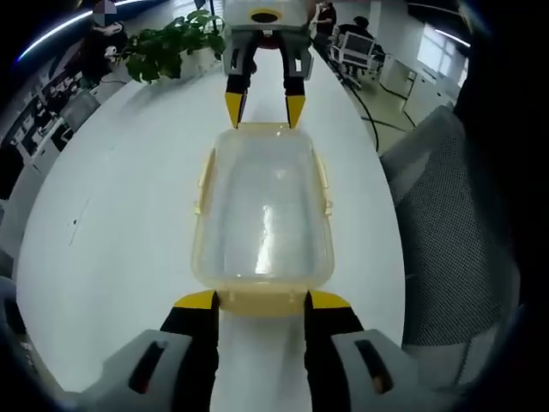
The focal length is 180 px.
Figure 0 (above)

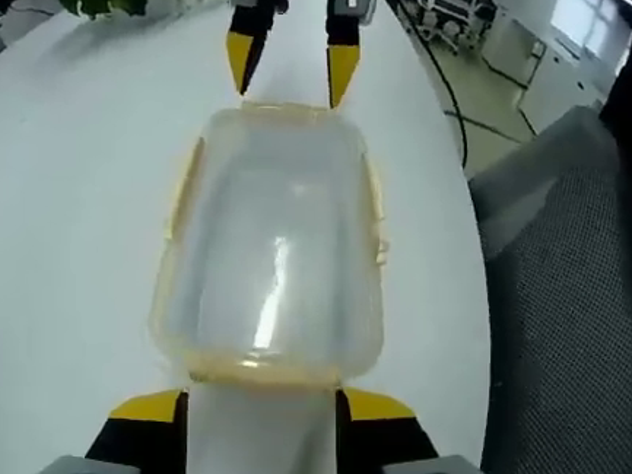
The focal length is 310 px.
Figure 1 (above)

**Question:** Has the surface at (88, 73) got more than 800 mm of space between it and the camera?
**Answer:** No.

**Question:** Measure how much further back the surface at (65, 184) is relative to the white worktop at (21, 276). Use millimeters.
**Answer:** My estimate is 57 mm.

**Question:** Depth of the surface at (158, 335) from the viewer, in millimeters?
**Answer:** Depth: 177 mm.

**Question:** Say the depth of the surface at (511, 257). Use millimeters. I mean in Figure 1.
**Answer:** I'd say 267 mm.

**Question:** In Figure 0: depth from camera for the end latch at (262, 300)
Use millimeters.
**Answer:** 109 mm or so.

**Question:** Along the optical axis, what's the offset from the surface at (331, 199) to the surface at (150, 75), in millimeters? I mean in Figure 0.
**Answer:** Approximately 157 mm.

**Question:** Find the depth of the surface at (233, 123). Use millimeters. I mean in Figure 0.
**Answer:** Looks like 202 mm.

